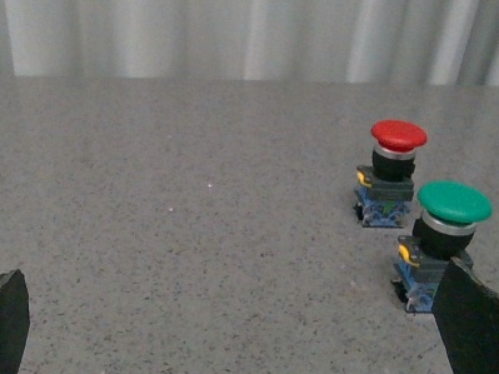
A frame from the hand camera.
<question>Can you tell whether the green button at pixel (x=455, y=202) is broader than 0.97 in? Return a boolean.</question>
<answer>true</answer>
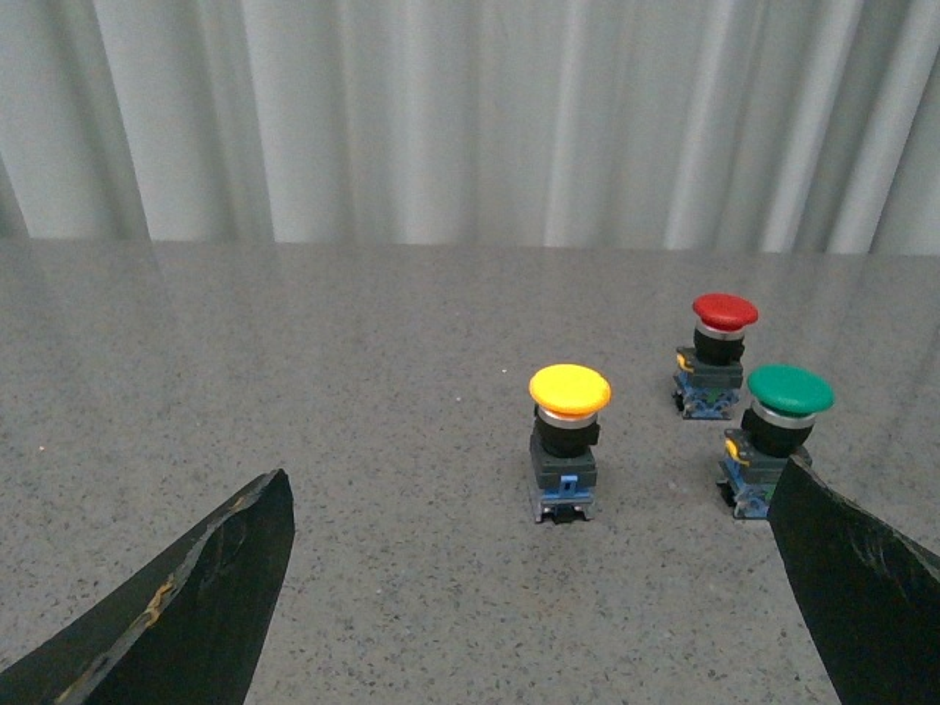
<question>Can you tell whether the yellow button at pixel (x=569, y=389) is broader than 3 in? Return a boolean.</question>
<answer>false</answer>
